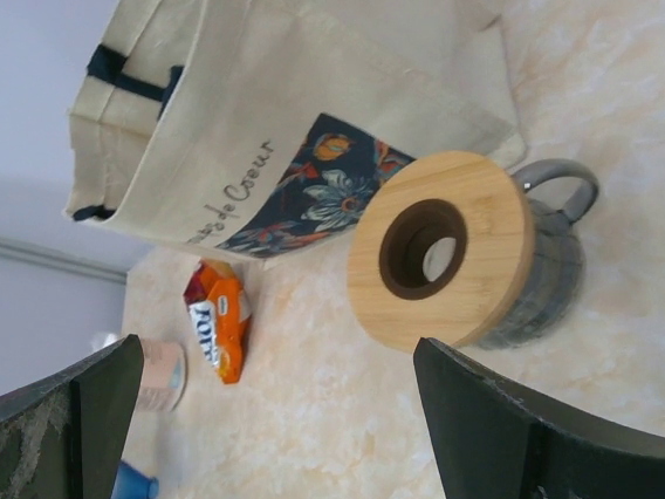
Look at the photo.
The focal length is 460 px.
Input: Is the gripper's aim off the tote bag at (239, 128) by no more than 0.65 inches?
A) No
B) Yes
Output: A
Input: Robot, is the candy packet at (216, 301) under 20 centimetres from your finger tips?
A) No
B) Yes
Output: A
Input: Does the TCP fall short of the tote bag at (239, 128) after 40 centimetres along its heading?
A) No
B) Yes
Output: A
